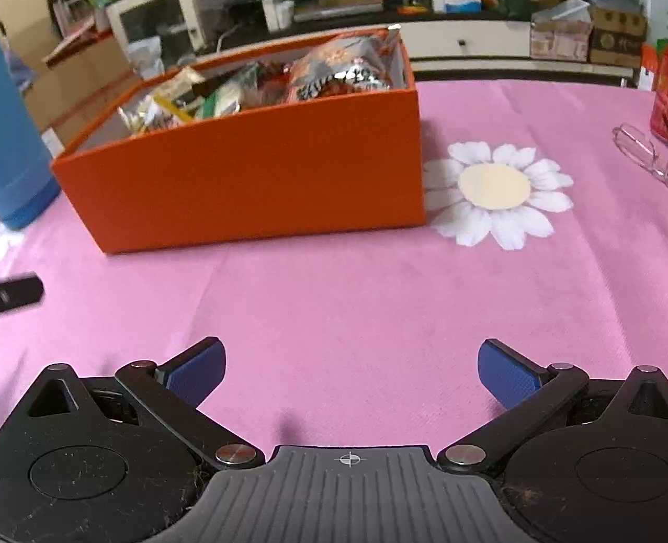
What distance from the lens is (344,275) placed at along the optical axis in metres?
0.253

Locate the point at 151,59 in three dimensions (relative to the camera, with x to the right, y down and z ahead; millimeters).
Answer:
(-874, -978, 1498)

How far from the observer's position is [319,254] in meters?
0.271

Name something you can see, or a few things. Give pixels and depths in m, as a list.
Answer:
- pink table (347, 298): 0.241 m

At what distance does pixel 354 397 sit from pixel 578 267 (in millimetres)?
165

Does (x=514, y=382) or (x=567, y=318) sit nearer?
(x=514, y=382)

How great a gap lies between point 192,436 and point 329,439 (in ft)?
0.429

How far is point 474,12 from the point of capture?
117.9cm

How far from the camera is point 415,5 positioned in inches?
50.63

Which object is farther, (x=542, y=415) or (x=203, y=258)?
(x=203, y=258)

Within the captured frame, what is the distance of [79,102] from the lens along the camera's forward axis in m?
1.214

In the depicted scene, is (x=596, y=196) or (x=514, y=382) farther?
(x=596, y=196)

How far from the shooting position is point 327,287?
24.9 cm

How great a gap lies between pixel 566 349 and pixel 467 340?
2.28 inches

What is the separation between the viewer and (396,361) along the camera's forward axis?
20.5cm

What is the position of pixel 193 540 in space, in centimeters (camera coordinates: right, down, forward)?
(-1.9, 3.7, 4.1)

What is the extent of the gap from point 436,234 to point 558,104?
0.277 m

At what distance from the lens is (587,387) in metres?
0.075
